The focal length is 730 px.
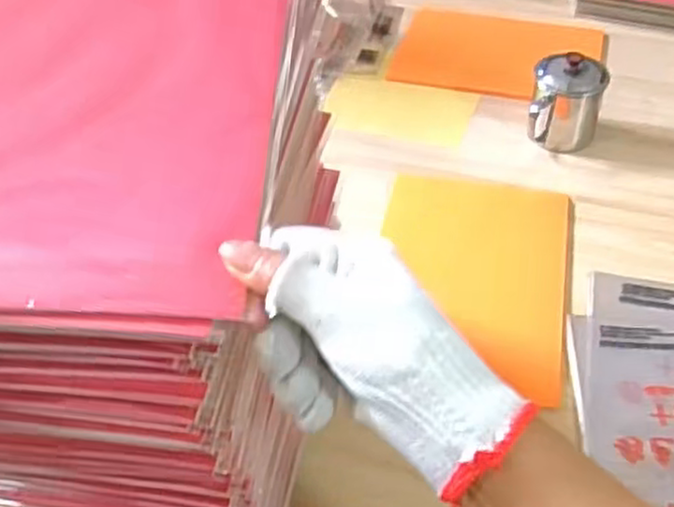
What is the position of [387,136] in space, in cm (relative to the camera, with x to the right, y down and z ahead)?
(6.7, -15.5, 96.6)

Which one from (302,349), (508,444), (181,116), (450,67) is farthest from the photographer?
(450,67)

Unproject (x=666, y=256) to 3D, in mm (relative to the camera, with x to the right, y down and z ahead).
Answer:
(370, 3, 789)

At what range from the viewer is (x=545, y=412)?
651 millimetres

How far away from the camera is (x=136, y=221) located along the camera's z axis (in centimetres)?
35.8

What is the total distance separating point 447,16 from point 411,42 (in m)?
0.095

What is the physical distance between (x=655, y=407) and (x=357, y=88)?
23.86 inches

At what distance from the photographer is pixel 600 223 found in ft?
2.738

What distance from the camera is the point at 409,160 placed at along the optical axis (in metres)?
0.933

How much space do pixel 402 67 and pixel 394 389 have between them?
0.862m

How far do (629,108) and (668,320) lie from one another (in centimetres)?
39.3

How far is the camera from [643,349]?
70.3 cm

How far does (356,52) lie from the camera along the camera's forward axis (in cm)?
112.0

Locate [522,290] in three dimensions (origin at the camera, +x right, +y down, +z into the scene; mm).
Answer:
(199, 39, 763)

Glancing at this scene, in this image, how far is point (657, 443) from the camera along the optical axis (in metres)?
0.624

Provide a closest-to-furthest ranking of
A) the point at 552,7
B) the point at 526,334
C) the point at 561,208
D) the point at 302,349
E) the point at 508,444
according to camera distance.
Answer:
the point at 508,444
the point at 302,349
the point at 526,334
the point at 561,208
the point at 552,7

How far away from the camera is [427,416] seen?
0.920 feet

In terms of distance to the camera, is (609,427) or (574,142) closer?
(609,427)

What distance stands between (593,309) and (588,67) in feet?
1.098

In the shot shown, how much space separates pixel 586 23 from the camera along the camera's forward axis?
1.150 metres

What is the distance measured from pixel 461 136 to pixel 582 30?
0.341 metres

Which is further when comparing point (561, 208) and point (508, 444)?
point (561, 208)

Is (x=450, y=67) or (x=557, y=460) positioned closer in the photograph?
(x=557, y=460)
